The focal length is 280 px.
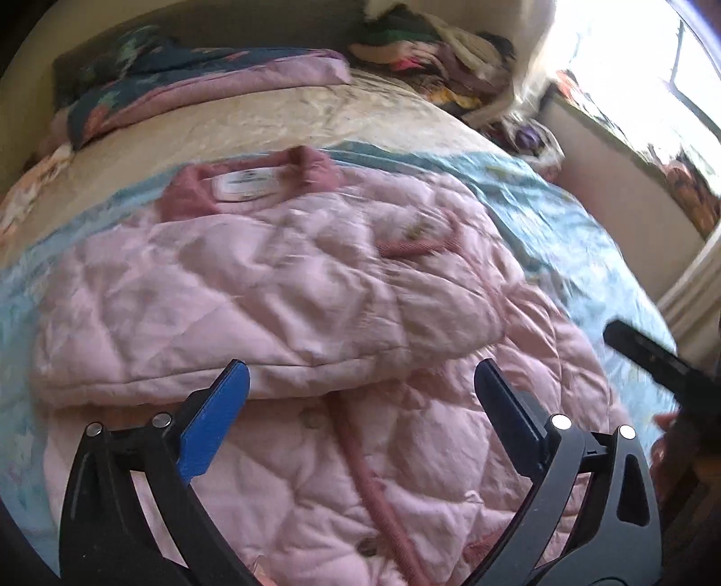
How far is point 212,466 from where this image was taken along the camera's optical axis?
12.9 cm

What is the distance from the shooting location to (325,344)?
0.15m

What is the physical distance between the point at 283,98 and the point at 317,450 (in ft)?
3.06

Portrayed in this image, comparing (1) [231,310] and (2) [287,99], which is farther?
(2) [287,99]

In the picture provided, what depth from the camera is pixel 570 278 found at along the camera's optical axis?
30.9 cm

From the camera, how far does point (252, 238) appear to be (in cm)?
19.7

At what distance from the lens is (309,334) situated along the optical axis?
6.11 inches

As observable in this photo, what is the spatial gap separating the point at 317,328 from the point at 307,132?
0.52 m

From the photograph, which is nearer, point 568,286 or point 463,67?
point 568,286

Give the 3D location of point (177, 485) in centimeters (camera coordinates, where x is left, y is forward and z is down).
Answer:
(4.2, 4.0, 4.5)

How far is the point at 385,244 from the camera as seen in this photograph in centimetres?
20.1

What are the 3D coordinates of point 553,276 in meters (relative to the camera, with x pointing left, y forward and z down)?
(-0.258, 0.307, -0.013)

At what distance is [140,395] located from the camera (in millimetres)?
111

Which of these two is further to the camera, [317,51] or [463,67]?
[463,67]

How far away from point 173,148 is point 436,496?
71.9cm

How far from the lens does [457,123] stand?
2.351 feet

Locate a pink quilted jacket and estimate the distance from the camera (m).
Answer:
(289, 288), 0.166 m

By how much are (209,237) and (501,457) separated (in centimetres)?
27.1
